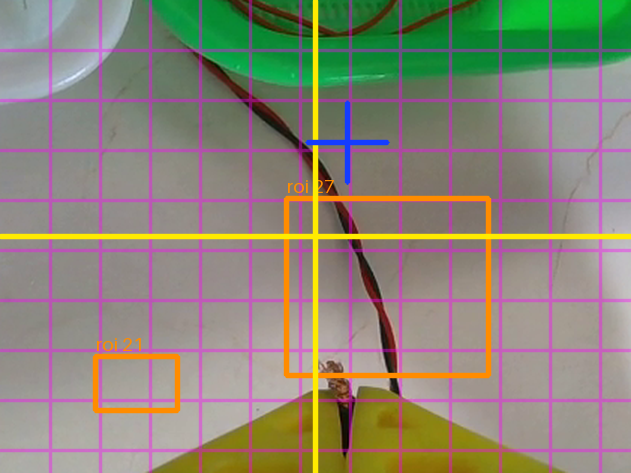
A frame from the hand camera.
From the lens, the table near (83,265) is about 26.4 centimetres away.
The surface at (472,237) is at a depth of 33.8 centimetres.
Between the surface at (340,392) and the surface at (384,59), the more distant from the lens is the surface at (384,59).
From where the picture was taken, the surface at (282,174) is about 29.5 centimetres away.
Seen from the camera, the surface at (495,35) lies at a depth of 22.9 centimetres.
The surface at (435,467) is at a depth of 7.3 centimetres.
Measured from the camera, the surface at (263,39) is 19.3 centimetres away.
